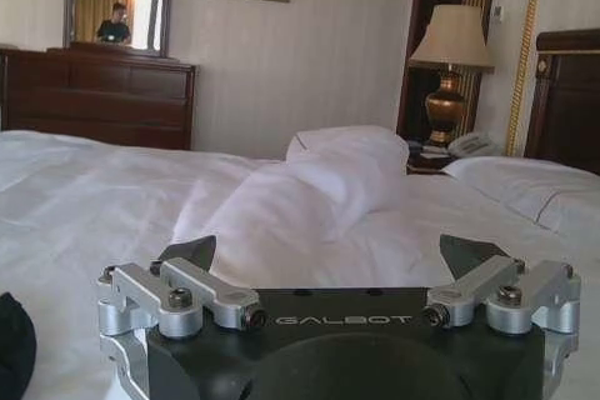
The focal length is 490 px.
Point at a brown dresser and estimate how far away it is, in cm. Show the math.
Location: (109, 98)
Opposite edges: (2, 89), (193, 104)
Span in pixels = √((193 - 2)² + (104 - 89)²) = 192 px
Actual span ≈ 113.7 cm
Distance = focal length × actual span / span in pixels = 490 × 113.7 / 192 = 290.2 cm
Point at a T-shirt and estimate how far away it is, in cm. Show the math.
Location: (113, 31)
Opposite edges: (98, 31), (129, 31)
Span in pixels = 129 - 98 = 31 px
Actual span ≈ 21.2 cm
Distance = focal length × actual span / span in pixels = 490 × 21.2 / 31 = 335.1 cm
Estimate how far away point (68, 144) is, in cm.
157.2
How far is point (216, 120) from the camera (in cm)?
366.4
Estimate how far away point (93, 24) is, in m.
3.39
